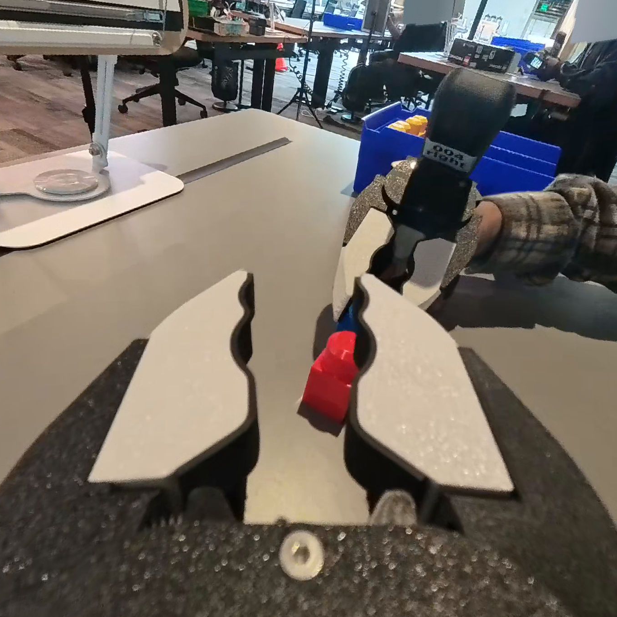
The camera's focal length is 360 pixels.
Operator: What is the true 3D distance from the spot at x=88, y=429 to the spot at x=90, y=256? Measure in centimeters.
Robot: 31.9
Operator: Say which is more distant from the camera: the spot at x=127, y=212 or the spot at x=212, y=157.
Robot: spot at x=212, y=157
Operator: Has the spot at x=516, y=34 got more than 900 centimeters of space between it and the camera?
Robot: No.
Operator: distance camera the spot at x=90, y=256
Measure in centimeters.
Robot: 33.6
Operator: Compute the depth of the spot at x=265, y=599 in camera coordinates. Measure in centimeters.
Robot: 4.6
